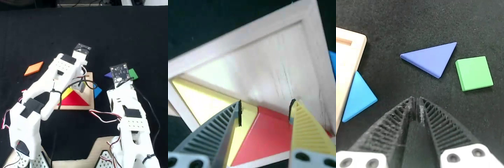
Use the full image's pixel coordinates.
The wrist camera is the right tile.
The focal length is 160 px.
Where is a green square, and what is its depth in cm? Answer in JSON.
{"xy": [474, 73], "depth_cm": 17.7}
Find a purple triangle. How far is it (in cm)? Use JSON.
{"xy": [431, 58], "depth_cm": 17.3}
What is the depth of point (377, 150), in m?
0.081
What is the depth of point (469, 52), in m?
0.194
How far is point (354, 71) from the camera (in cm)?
15.5
